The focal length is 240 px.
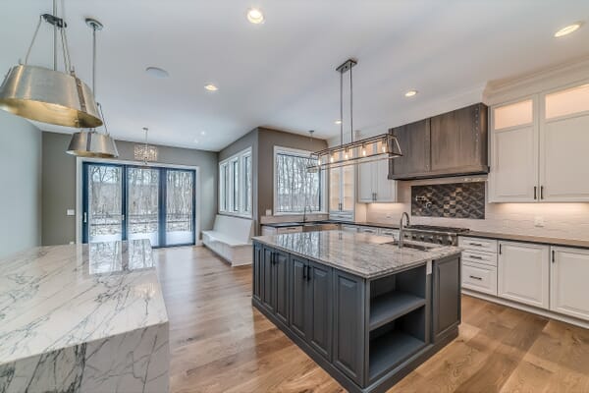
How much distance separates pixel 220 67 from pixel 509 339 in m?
4.26

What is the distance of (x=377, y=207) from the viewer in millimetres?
5332

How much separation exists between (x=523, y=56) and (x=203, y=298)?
4908mm

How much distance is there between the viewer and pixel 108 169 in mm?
6273

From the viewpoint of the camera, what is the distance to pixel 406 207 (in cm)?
472

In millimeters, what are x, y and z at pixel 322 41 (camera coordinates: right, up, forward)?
(277, 1532, 2375)

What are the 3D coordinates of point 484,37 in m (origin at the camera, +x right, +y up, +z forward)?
(1.84, 1.53, 2.32)

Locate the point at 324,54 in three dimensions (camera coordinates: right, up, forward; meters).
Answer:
(0.32, 1.53, 2.58)

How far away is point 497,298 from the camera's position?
10.6 feet

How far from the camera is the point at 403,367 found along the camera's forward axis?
1899 millimetres

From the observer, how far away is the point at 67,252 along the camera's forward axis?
7.27 feet

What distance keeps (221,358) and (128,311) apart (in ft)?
4.67

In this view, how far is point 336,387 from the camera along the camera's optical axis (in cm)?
180

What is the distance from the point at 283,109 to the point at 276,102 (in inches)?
11.9

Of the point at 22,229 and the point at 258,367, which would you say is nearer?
the point at 258,367

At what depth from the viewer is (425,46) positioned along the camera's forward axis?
246cm

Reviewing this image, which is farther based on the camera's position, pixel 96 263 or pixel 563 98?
pixel 563 98

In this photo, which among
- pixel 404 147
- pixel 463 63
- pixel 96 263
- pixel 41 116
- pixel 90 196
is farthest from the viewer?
pixel 90 196

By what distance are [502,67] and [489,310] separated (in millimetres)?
2975

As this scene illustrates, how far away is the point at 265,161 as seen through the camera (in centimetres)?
517

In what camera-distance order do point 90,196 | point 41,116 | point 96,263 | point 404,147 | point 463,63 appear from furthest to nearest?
1. point 90,196
2. point 404,147
3. point 463,63
4. point 96,263
5. point 41,116

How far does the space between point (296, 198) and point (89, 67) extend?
163 inches

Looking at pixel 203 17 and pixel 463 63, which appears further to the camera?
pixel 463 63
